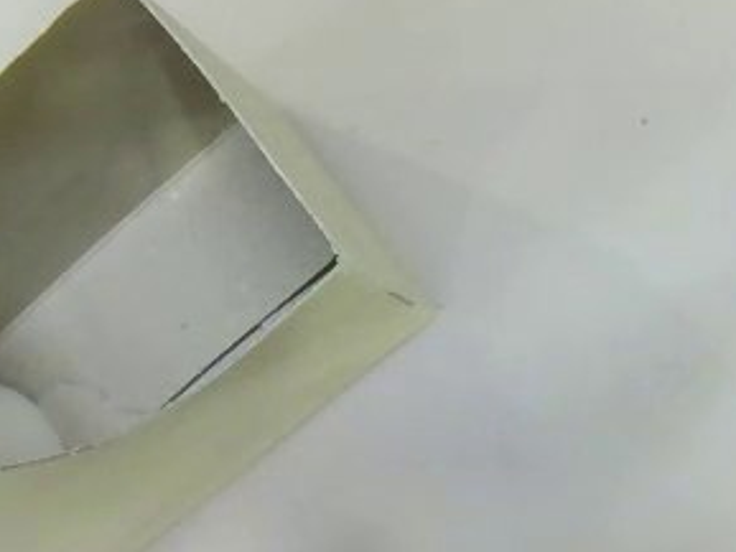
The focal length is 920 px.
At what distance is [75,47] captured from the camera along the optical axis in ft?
0.630

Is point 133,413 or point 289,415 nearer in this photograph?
point 289,415

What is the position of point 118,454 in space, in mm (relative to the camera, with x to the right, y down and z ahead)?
(-48, 33, 169)

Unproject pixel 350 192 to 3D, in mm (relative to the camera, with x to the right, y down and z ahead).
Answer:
(-5, -24, 260)

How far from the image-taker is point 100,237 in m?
0.277

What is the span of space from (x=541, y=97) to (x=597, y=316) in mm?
63

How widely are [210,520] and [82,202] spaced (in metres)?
0.096

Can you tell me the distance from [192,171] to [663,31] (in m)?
0.142

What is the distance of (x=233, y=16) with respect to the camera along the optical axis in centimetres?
28.0

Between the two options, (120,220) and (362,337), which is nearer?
(362,337)

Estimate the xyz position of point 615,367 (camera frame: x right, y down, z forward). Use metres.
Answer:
(0.064, 0.023, 0.232)

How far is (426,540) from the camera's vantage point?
237mm

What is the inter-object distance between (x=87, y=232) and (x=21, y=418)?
0.058 meters

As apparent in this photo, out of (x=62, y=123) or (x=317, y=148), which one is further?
(x=317, y=148)

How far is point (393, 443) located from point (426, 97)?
3.81 inches

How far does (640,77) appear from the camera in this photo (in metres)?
0.243

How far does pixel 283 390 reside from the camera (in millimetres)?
210

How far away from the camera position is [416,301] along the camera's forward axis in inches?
8.98

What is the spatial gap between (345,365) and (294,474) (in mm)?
43

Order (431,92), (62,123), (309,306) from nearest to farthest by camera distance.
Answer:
(309,306) < (62,123) < (431,92)

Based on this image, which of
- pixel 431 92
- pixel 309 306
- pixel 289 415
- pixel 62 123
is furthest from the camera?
pixel 431 92

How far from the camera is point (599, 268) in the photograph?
23.7cm

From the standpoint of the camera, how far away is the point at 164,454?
0.622ft
